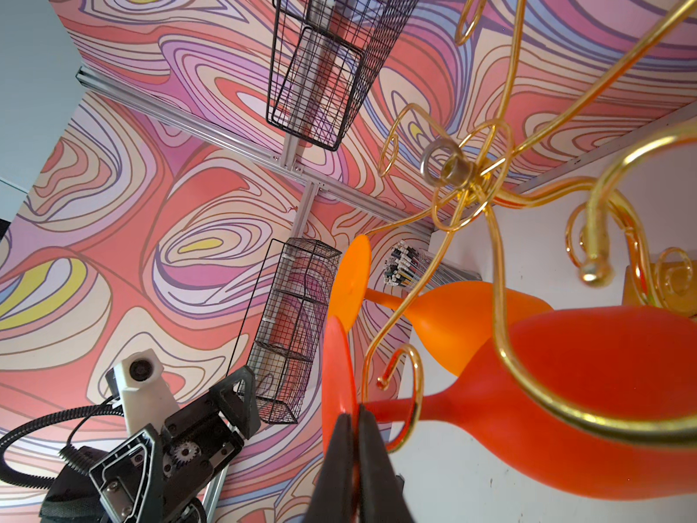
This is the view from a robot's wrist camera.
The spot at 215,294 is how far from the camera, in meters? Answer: 0.716 m
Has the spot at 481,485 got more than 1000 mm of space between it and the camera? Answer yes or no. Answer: no
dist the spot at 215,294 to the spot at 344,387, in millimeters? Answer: 700 mm
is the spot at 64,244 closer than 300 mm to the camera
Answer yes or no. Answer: no
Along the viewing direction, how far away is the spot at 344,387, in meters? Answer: 0.096 m
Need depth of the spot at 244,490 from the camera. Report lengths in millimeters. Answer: 672 mm
